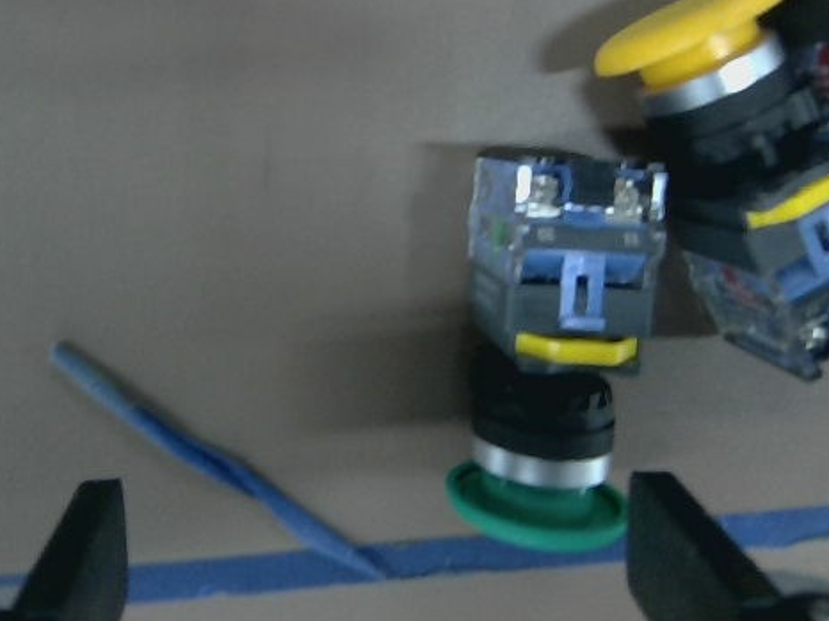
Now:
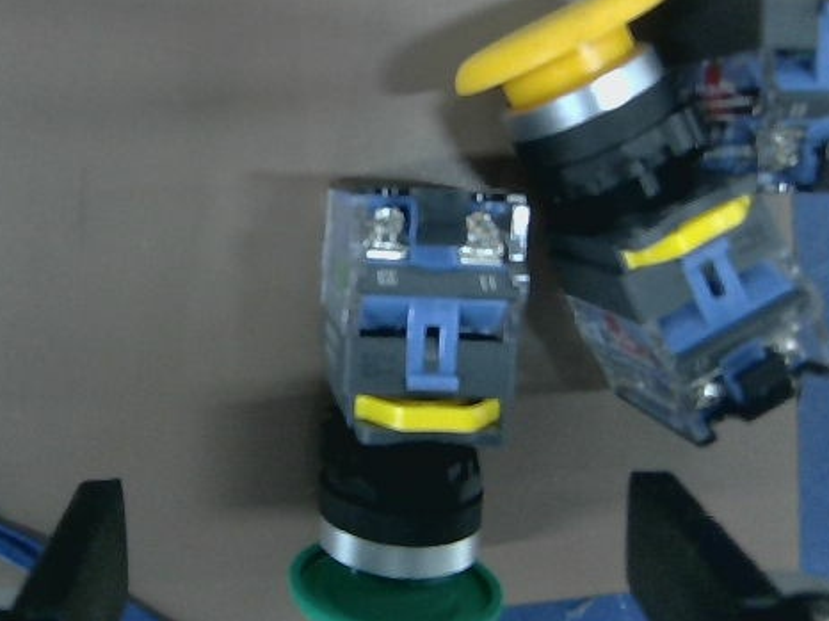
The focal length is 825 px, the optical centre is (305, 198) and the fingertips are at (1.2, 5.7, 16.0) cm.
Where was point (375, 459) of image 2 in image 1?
[526, 387]
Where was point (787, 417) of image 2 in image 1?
out of view
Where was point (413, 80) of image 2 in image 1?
[555, 60]
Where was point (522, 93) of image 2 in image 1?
[656, 75]
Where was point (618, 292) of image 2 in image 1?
[739, 248]
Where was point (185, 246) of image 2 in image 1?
[354, 205]
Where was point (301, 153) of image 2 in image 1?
[454, 125]
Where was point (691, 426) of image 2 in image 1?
[800, 363]
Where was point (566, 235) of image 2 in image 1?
[690, 198]
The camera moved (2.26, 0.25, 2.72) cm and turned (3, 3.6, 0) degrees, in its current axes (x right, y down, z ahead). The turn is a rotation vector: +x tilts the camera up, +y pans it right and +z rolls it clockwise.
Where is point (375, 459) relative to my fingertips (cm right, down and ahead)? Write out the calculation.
Match in image 1: (526, 387)
Lens distortion: small
Without the rotation = (526, 387) rotated by (-3, -3.6, 0) degrees = (474, 430)
Parallax in x = 474 - 375 = 99 px
Pixels from centre = 474 - 305 = 169 px
Depth = (focal length * move right - pixels from centre * move ahead) / parallax = (825 * 2.26 - 169 * 2.72) / 99 = (1864.5 - 459.68) / 99 = 1404.82 / 99 = 14.2 cm
Right of the camera = (x - centre x) * depth / focal length = (375 - 305) * 14.2 / 825 = 1.2 cm
Down from the camera = (y - centre y) * depth / focal length = (459 - 198) * 14.2 / 825 = 4.5 cm
From the fingertips = (right, down, depth) - fingertips = (1.2, 4.5, 14.2) - (1.2, 5.7, 16.0) = (0.0, -1.2, -1.8) cm
Between the fingers? maybe
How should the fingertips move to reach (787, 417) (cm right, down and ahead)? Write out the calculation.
Match in image 1: out of view, so can't triangulate
Depth by eye ~ 17.9 cm
Right of the camera = (x - centre x) * depth / focal length = (787 - 305) * 17.9 / 825 = 10.5 cm
Down from the camera = (y - centre y) * depth / focal length = (417 - 198) * 17.9 / 825 = 4.8 cm
From the fingertips = (right, down, depth) - fingertips = (10.5, 4.8, 17.9) - (1.2, 5.7, 16.0) = (9.3, -0.9, 1.9) cm
Between the fingers? no
